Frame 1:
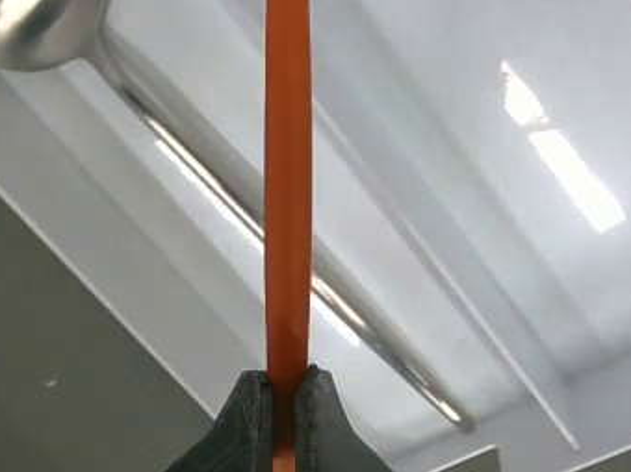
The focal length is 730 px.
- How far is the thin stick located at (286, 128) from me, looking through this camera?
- 12.5 cm
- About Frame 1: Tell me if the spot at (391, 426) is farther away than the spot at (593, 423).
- yes
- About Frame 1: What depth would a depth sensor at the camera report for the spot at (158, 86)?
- 20.4 cm
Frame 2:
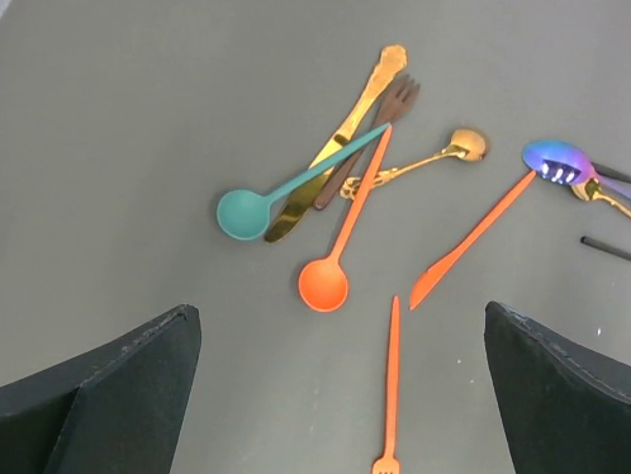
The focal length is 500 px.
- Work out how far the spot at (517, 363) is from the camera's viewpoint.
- 11.8 cm
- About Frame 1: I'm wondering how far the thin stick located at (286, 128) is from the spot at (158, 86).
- 9.1 cm
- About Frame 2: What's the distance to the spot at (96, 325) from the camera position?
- 36.8 cm
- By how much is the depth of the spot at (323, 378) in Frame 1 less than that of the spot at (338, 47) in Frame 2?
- 32.1 cm
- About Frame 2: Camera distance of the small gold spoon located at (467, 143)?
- 46.1 cm
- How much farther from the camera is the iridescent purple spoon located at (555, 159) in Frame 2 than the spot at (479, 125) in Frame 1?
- 28.0 cm
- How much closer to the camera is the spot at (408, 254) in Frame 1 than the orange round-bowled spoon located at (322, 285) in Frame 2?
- 19.0 cm
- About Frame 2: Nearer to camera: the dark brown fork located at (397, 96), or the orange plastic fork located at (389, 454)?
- the orange plastic fork
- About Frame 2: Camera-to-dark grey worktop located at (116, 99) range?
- 40.3 cm
